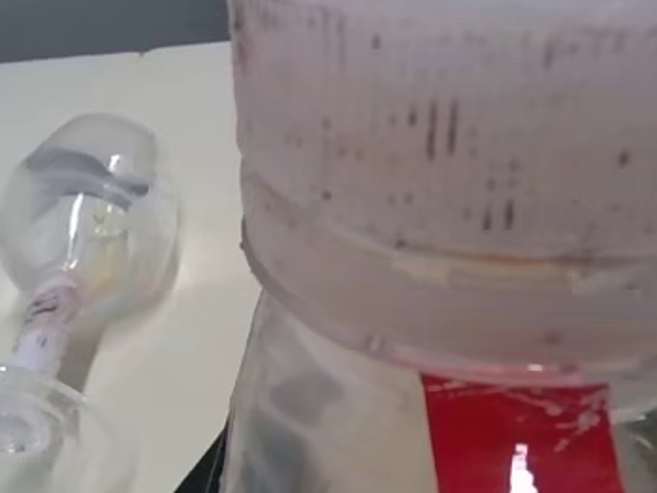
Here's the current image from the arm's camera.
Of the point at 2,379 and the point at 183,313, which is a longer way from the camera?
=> point at 183,313
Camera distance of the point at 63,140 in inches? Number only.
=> 13.4
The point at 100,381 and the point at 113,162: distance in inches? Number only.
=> 3.8
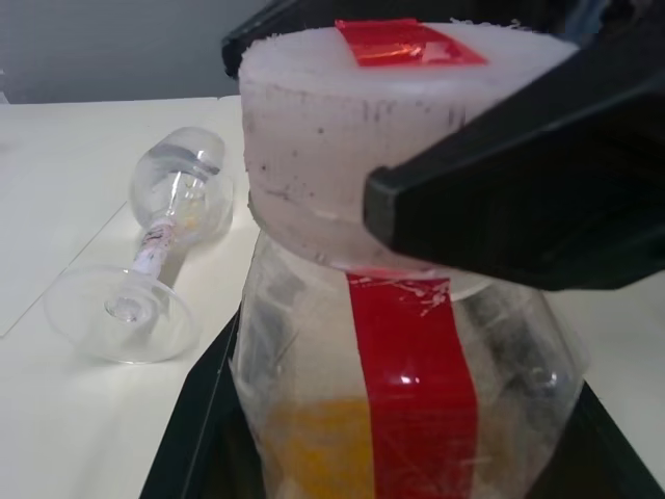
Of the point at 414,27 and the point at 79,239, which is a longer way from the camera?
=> point at 79,239
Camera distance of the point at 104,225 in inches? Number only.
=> 13.6
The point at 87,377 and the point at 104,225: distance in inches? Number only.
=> 6.4
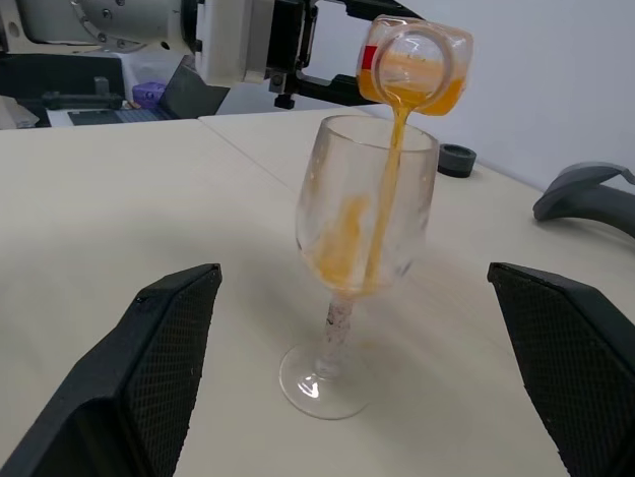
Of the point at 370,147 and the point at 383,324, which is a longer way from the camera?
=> point at 383,324
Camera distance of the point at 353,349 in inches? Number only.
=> 11.9
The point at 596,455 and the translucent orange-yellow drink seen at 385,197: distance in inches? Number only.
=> 5.1
